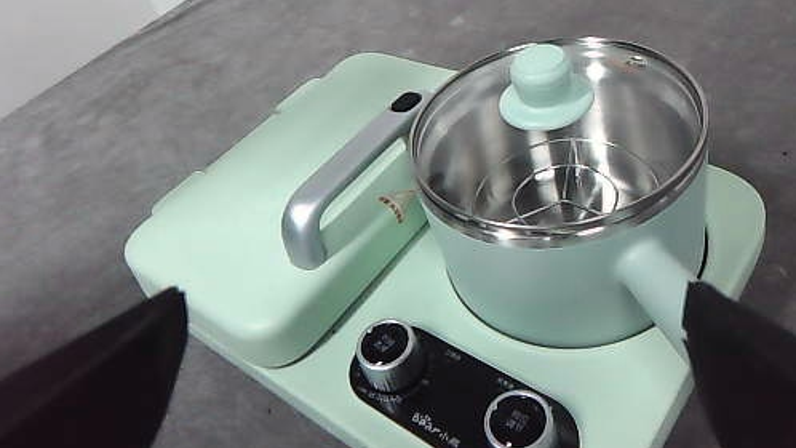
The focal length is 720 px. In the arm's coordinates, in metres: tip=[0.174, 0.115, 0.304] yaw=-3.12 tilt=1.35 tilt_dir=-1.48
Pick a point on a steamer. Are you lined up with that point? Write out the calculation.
Steamer: pixel (568, 202)
Going straight down, the gripper lands: below the image
Gap right in the image ≈ 0.028 m
Gap up in the image ≈ 0.221 m
Image right, in the arm's axes = (cos(yaw), sin(yaw)) = (cos(-3.12), sin(-3.12)) = (-1.000, -0.022)
Image up, in the arm's axes = (-sin(yaw), cos(yaw)) = (0.022, -1.000)
Move = gap right × image right + gap up × image up = 0.028 × (-1.000, -0.022) + 0.221 × (0.022, -1.000) = (-0.023, -0.222) m
Target = tip + move = (0.174, 0.115) + (-0.023, -0.222) = (0.151, -0.107) m
Distance to move = √((-0.023)² + (-0.222)²) = 0.223 m
Lined up (within 0.02 m)? 0.223 ≥ 0.02, so no
